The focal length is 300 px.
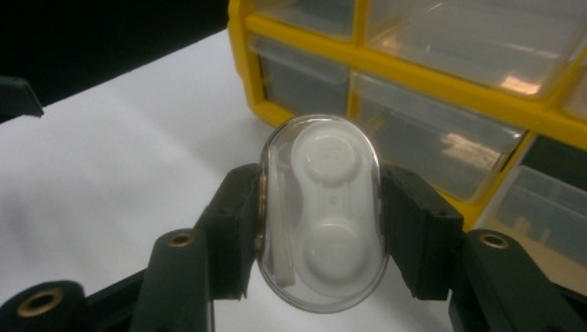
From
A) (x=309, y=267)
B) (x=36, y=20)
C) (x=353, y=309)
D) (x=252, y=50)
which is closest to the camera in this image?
(x=309, y=267)

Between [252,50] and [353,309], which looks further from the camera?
[252,50]

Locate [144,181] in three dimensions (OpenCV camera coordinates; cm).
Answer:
(-15.1, 1.6, 30.5)

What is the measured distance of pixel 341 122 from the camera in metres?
0.089

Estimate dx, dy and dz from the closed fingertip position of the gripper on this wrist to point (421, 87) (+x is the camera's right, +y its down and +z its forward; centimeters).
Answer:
(7.4, -5.7, 8.1)

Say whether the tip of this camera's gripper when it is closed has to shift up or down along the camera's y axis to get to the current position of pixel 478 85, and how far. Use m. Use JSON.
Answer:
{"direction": "up", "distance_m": 0.054}

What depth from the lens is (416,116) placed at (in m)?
0.203

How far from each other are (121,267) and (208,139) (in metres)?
0.158

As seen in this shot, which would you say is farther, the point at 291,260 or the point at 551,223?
the point at 551,223

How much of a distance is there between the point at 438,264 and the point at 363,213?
2.1 cm

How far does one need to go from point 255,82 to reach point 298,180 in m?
0.266

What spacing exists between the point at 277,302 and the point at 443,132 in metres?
0.170

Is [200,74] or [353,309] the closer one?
[353,309]

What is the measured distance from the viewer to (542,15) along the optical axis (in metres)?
0.143

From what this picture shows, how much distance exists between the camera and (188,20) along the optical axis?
0.507 m

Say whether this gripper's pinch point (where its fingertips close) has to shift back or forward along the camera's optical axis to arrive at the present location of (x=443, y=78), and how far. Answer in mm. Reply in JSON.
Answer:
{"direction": "forward", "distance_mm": 72}

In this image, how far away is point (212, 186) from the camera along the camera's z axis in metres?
0.295

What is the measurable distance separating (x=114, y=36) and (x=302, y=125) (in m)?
0.477

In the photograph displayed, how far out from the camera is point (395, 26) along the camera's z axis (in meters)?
0.194

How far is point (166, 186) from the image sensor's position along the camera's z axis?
29.9 centimetres

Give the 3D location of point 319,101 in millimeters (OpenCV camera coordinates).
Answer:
(25, -61, 288)

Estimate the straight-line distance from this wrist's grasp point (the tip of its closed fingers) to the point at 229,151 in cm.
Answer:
23.0

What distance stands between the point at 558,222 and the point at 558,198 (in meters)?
0.019

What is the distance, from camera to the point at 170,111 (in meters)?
0.386

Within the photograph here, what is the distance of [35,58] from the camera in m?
0.398

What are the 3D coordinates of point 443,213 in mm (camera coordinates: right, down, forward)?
(34, 11, 68)

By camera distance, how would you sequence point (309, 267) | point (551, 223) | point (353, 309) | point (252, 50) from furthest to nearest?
point (252, 50), point (353, 309), point (551, 223), point (309, 267)
